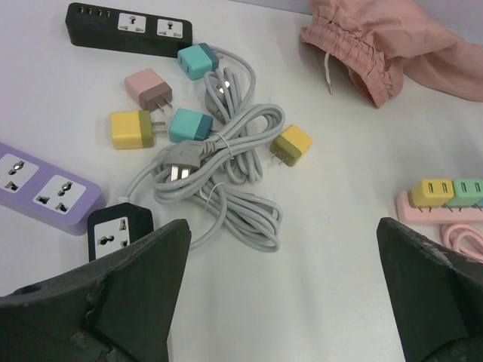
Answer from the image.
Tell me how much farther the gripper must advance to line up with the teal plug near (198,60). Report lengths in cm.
34.1
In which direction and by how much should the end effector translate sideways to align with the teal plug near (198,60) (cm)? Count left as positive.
12.0
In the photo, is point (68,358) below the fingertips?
yes
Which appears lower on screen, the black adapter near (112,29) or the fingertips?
the fingertips
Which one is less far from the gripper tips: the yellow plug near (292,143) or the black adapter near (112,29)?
yellow plug
